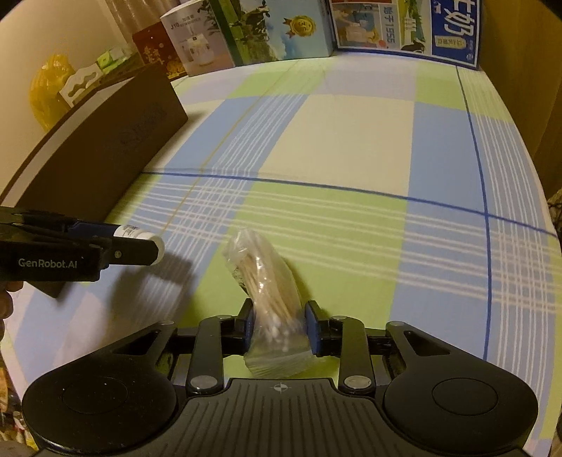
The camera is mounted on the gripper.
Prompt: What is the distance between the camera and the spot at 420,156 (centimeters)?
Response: 22.3 cm

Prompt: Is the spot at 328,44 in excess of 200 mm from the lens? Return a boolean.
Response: true

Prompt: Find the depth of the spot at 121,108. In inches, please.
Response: 10.3 in

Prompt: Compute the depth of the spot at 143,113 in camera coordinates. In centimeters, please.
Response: 29.7 cm

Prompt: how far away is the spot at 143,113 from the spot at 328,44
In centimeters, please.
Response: 34.6 cm

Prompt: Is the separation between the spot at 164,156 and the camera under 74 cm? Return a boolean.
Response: true

